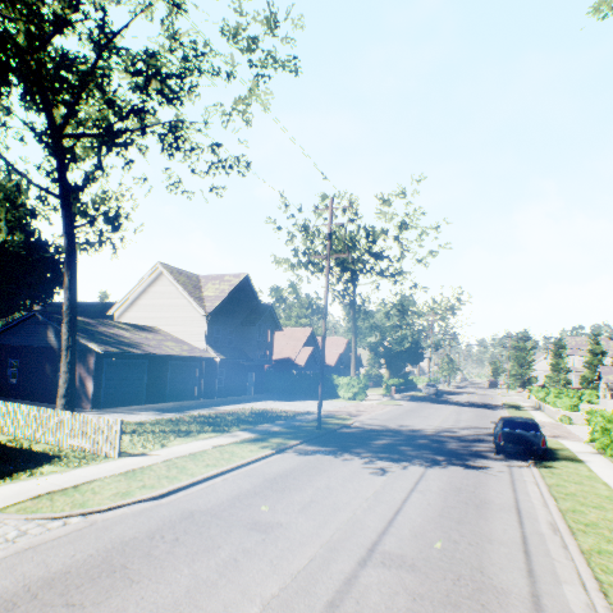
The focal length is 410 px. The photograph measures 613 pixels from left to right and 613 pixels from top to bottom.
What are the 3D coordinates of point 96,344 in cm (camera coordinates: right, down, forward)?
(-1197, 228, 2291)

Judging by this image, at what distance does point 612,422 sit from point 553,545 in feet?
40.7

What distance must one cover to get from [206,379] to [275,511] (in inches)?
976

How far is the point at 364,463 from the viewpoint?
14.3m

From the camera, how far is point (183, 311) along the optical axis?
33.9m

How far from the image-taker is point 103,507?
27.6 ft

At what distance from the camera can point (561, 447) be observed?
19793 millimetres

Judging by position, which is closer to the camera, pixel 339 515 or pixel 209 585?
pixel 209 585

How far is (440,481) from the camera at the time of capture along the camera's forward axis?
1256 centimetres

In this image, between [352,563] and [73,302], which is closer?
[352,563]

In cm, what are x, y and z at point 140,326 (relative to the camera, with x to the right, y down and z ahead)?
(-1327, 177, 3223)

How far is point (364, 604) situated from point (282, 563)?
5.40ft

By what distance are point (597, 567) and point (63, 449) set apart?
1487 cm

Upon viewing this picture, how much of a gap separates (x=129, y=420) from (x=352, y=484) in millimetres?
13553

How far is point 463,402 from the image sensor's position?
46220 millimetres

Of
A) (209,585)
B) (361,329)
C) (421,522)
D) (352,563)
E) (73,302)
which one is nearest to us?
(209,585)

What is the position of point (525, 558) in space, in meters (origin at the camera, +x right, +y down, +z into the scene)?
(4.22, 4.89, 7.57)

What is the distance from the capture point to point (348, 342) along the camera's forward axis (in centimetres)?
6584

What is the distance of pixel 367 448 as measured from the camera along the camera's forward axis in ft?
55.8

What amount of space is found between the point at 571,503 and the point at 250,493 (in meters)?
8.73

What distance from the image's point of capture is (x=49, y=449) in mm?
12977

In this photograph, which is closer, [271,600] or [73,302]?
[271,600]

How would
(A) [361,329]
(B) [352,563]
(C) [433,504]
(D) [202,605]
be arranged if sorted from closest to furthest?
(D) [202,605]
(B) [352,563]
(C) [433,504]
(A) [361,329]
